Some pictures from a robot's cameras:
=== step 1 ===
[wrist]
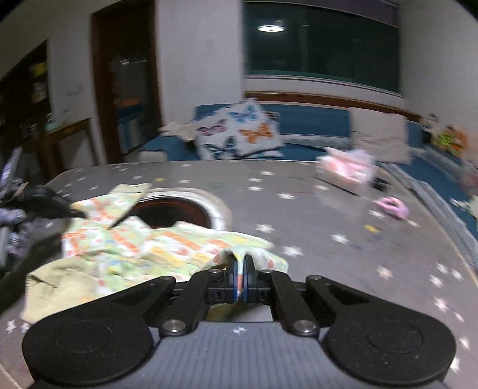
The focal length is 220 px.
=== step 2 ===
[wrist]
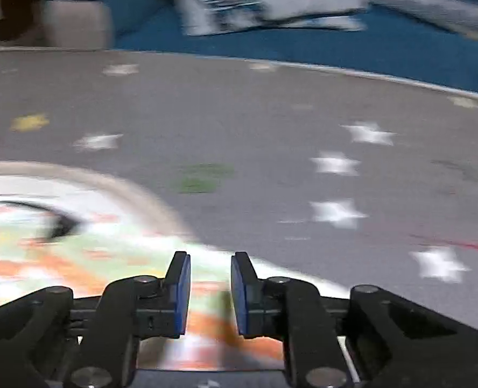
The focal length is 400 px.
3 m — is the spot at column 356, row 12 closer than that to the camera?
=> yes
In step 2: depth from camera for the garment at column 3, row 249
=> roughly 0.21 m
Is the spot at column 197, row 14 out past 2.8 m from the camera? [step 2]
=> no
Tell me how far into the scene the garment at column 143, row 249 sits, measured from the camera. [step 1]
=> roughly 0.31 m
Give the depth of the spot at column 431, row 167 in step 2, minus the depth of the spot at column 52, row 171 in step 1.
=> -1.24 m
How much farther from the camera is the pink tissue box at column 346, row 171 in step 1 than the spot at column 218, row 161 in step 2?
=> 0.18 m
